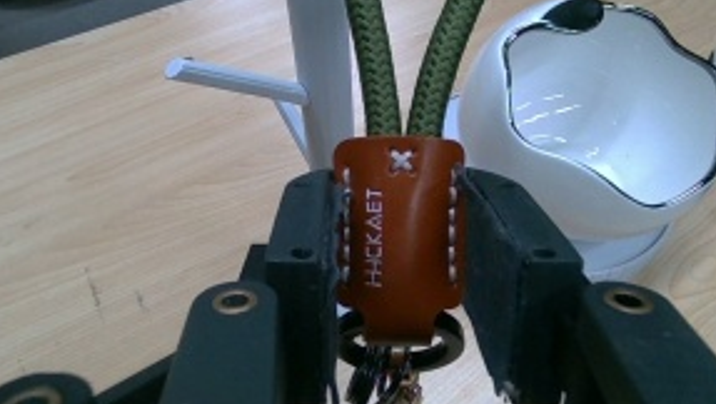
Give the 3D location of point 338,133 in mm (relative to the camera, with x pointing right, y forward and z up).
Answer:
(-8, 209, 27)

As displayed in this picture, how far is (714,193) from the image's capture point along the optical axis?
0.347 meters

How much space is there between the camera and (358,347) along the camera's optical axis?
0.331 feet

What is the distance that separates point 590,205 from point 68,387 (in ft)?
0.772

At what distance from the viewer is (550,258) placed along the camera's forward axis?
0.077 metres

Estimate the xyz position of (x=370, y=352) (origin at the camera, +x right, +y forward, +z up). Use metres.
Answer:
(0.002, 0.099, -0.027)

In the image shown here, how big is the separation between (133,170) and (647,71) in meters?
0.323

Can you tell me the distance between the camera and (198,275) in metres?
0.304

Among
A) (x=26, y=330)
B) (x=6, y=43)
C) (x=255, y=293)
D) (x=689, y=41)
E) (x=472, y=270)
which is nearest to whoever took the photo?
(x=255, y=293)

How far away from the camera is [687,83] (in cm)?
29.4

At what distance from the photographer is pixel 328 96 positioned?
7.63 inches

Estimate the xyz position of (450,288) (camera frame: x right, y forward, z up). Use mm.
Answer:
(16, 97, -15)

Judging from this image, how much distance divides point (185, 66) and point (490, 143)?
15.9cm

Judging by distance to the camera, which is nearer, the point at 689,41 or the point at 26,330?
the point at 26,330

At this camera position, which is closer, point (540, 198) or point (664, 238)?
point (540, 198)

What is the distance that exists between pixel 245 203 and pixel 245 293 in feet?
0.897

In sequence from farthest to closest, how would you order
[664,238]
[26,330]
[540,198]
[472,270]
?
[664,238] > [26,330] > [540,198] > [472,270]

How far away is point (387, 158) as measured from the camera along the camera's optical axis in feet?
0.310

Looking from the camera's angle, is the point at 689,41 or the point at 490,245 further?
the point at 689,41

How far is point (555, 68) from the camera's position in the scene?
0.316m

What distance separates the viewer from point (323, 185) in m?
0.094

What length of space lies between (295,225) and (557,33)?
233 millimetres

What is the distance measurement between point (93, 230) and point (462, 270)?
289 millimetres
